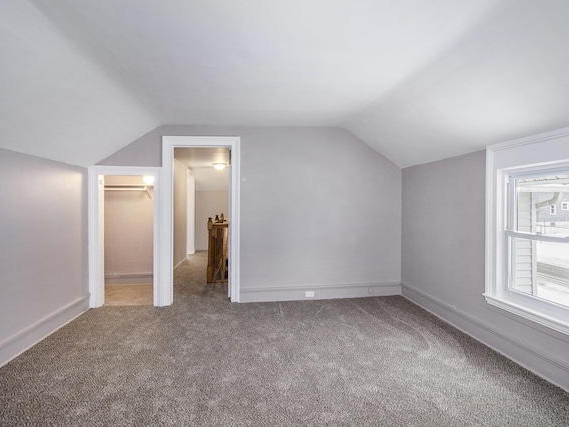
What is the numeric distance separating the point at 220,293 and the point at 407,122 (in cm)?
334

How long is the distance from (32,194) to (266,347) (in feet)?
8.37

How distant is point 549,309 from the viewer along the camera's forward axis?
227 cm

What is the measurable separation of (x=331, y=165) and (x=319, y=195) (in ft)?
1.46

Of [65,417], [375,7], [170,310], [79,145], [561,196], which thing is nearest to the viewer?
[375,7]

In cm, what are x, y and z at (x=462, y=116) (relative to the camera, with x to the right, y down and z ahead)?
(151, -82, 252)

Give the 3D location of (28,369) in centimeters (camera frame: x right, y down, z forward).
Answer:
(-200, 122, 248)

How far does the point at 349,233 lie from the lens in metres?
4.20

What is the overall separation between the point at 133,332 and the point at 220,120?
2.56 metres

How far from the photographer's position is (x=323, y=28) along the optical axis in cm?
183

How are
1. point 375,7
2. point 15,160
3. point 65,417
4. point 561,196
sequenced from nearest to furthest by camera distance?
point 375,7, point 65,417, point 561,196, point 15,160

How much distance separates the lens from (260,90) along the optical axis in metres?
2.83

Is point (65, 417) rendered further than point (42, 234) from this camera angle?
No

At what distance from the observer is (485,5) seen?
1496mm

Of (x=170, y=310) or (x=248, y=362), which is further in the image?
(x=170, y=310)

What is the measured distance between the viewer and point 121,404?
202 centimetres

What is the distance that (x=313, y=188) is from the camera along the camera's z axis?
4147mm

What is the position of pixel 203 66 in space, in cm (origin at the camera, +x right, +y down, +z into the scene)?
(-62, -113, 238)

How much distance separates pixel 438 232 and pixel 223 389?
2.80 meters

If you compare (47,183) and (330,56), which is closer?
(330,56)

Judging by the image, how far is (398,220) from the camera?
4286 millimetres

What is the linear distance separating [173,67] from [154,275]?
2.58 meters

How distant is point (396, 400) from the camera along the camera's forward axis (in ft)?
6.54
